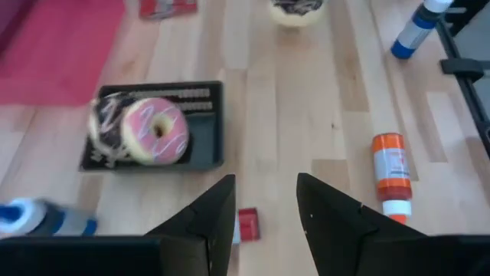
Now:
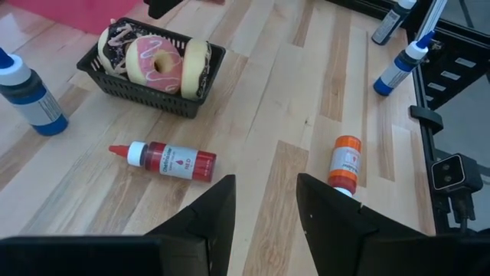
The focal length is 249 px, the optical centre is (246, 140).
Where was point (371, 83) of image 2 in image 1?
[388, 47]
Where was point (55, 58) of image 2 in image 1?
[55, 150]
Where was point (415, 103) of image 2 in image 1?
[445, 56]
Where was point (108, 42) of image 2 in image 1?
[100, 131]
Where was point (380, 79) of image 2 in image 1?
[397, 42]
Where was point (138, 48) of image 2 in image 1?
[132, 127]
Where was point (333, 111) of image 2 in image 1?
[357, 101]
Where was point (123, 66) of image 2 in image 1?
[124, 147]
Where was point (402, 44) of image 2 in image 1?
out of view
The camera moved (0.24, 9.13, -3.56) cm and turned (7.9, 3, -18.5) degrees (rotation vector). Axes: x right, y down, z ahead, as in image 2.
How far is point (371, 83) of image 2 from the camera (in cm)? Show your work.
In image 1: (388, 47)
Lens distortion: small
Without the rotation = (388, 47) rotated by (-7.9, -3, 18.5) degrees = (383, 130)
Parallax in y = 130 - 83 = 47 px
Pixels from centre = 130 - 140 = -10 px
Depth = (focal length * move down - pixels from centre * move ahead) / parallax = (249 * 9.13 - (-10) * (-3.56)) / 47 = (2273.37 - 35.6) / 47 = 2237.77 / 47 = 47.6 cm
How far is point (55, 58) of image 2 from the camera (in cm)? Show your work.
In image 1: (55, 150)
Lens distortion: small
Without the rotation = (55, 150) rotated by (-7.9, -3, 18.5) degrees = (36, 119)
Parallax in y = 119 - 58 = 61 px
Pixels from centre = 119 - 140 = -21 px
Depth = (focal length * move down - pixels from centre * move ahead) / parallax = (249 * 9.13 - (-21) * (-3.56)) / 61 = (2273.37 - 74.76) / 61 = 2198.61 / 61 = 36.0 cm
